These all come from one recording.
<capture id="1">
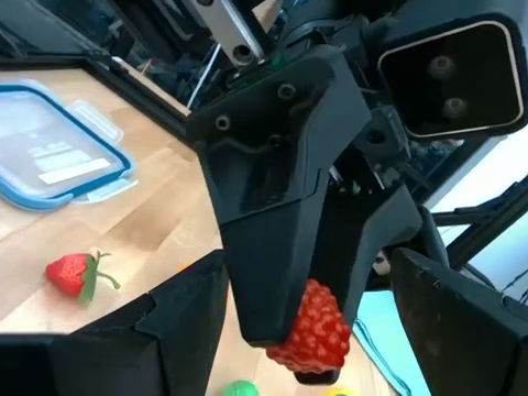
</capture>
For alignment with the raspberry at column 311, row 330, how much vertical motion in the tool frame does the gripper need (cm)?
0.4 cm down.
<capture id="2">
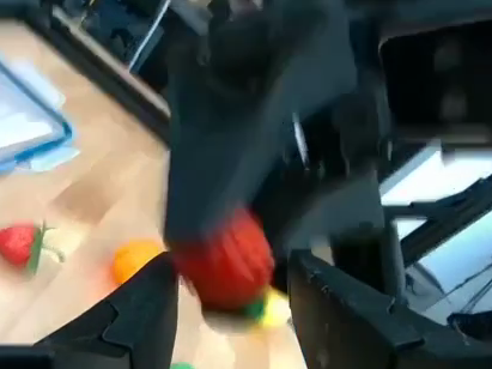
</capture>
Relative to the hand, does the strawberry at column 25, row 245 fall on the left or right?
Left.
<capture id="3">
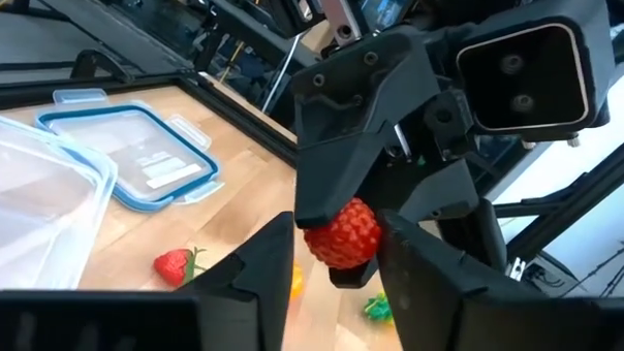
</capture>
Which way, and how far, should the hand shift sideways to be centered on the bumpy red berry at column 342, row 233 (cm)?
0.3 cm to the right.
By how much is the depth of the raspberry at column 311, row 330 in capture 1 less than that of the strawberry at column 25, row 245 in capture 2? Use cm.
19.6 cm.
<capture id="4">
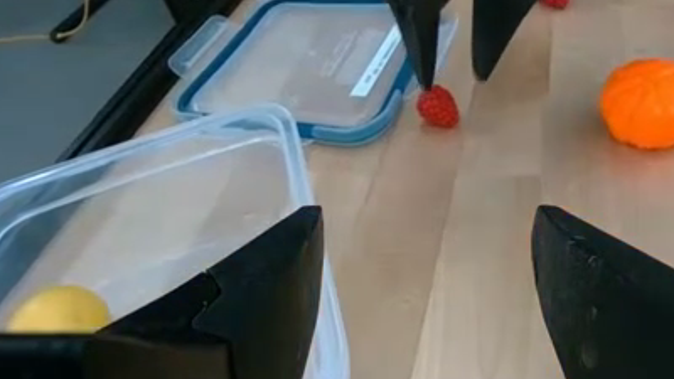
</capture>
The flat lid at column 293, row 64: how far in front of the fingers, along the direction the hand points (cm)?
31.0 cm.
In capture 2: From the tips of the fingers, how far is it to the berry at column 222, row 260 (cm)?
1.8 cm.
